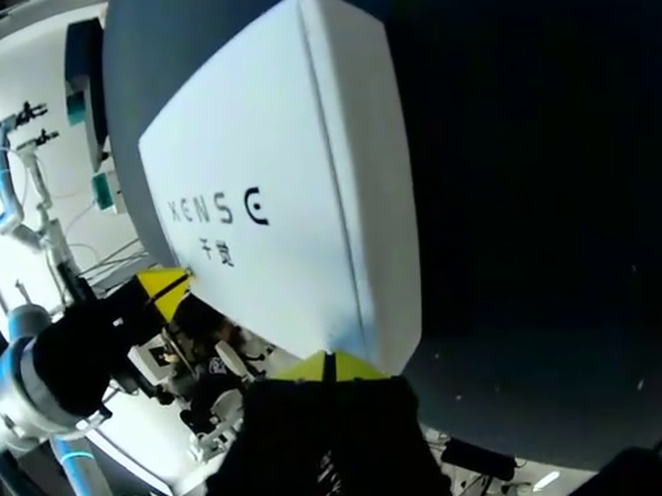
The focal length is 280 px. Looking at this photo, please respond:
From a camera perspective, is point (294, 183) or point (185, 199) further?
point (185, 199)

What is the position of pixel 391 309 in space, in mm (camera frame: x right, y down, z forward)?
(21, 21, 92)

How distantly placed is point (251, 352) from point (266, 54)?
2752 millimetres

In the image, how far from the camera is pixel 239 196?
10.1 centimetres

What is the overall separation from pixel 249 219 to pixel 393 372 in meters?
0.086

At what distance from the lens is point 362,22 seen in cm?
6.2

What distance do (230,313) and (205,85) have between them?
0.453ft

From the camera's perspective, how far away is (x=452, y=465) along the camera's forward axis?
0.576 metres

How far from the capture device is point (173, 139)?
121mm

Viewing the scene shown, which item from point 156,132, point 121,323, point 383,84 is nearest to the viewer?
point 383,84

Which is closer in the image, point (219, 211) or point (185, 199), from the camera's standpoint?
point (219, 211)

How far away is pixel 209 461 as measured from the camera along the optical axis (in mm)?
2468

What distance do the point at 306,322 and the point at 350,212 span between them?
57 mm

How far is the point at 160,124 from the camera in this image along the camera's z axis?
12.8cm

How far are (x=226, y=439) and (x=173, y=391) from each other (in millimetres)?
1628

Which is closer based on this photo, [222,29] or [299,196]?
[299,196]

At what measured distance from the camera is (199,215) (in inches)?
5.32

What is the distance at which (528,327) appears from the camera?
3.35 inches

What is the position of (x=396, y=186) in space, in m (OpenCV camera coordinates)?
(0.021, -0.019, 0.084)

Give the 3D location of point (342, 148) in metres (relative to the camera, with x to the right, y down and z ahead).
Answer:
(0.003, -0.025, 0.066)

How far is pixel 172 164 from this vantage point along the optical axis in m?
0.135

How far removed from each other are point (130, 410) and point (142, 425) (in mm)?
254

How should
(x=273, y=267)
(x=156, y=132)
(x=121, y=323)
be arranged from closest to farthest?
1. (x=273, y=267)
2. (x=156, y=132)
3. (x=121, y=323)
